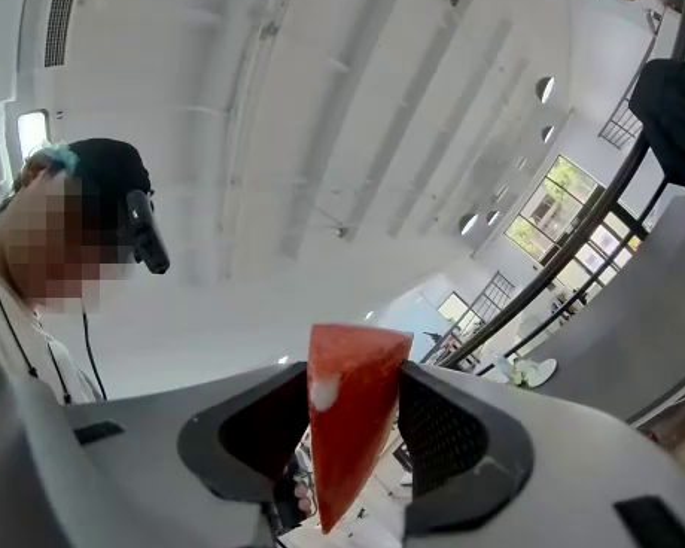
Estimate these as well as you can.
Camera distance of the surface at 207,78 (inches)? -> 50.6 inches
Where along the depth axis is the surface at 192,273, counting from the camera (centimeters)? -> 262.1 centimeters
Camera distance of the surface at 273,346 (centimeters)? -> 286.3 centimeters
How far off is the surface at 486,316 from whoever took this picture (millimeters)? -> 5337 millimeters
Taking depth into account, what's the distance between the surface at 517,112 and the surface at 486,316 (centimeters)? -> 555.4 centimeters
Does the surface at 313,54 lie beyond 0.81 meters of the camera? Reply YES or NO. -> YES
